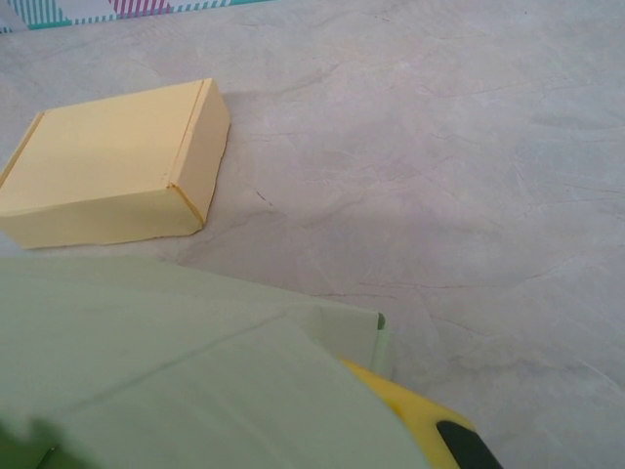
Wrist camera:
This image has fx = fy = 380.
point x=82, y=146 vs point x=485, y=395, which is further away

point x=82, y=146

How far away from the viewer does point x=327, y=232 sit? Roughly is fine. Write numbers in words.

nine inches

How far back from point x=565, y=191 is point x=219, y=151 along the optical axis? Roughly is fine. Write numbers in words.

three inches

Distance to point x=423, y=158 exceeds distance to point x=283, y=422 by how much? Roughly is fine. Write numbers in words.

seven inches

